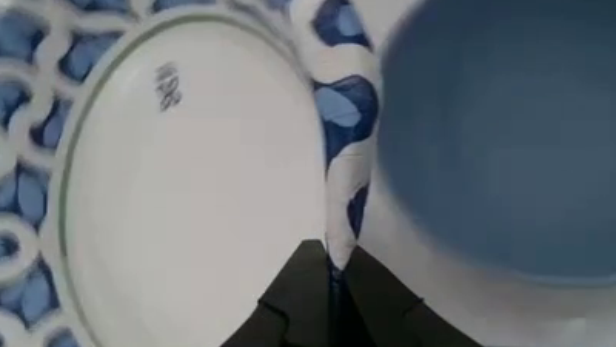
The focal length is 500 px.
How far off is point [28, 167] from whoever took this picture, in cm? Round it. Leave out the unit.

19

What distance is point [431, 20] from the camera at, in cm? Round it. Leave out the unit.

26

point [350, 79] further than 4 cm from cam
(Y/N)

Y

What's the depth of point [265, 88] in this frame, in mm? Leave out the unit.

154

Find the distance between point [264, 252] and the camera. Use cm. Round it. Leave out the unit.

15

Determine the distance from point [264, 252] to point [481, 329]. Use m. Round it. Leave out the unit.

0.18

